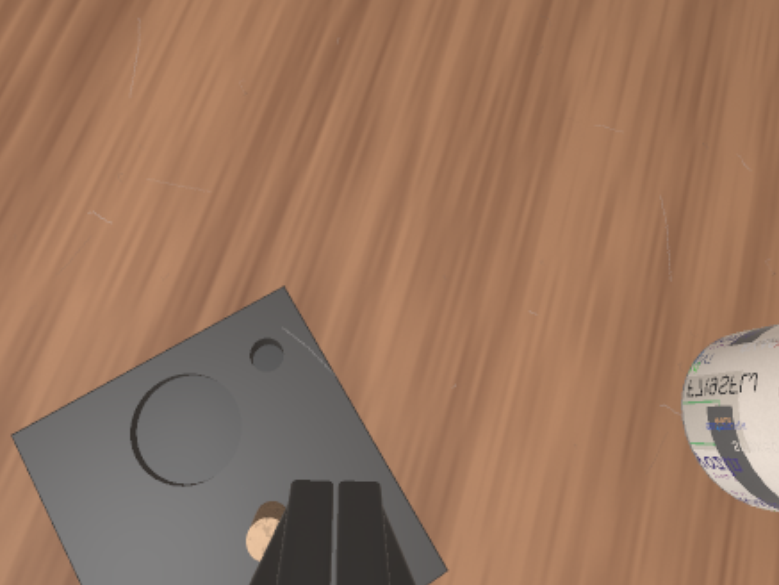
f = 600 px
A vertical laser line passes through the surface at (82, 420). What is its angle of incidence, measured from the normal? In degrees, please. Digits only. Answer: 0
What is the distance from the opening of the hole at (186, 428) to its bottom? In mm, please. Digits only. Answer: 7
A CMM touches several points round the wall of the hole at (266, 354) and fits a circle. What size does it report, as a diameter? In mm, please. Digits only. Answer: 9
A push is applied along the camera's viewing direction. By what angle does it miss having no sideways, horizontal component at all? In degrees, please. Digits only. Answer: 15
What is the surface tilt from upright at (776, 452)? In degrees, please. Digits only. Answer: 0
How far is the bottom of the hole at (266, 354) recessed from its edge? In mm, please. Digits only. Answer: 14
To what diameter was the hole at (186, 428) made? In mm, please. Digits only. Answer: 29
